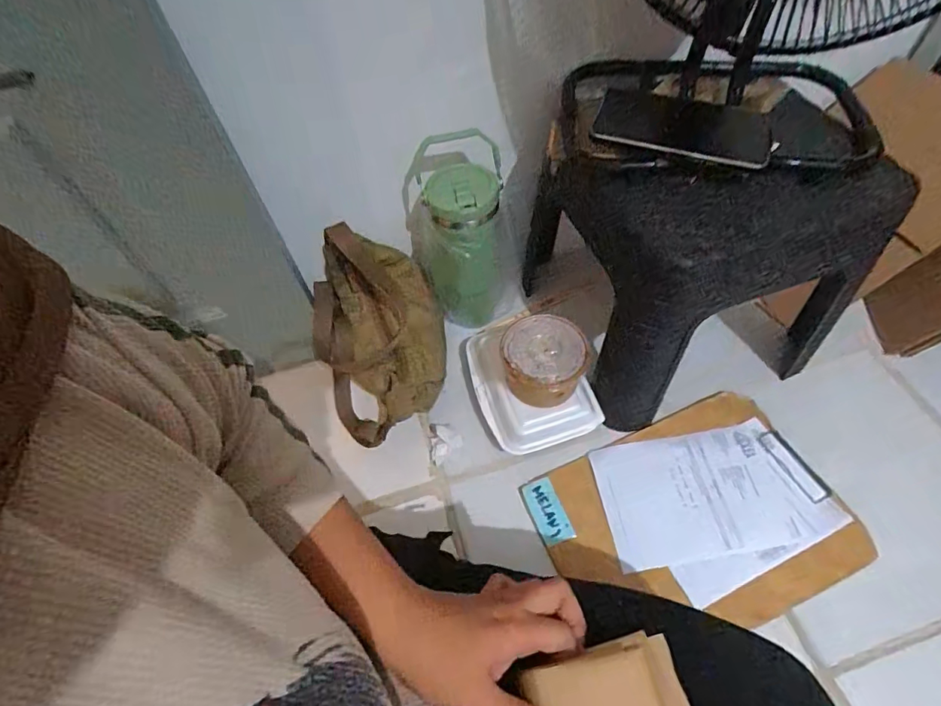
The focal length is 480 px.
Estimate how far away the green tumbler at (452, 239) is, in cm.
62.5
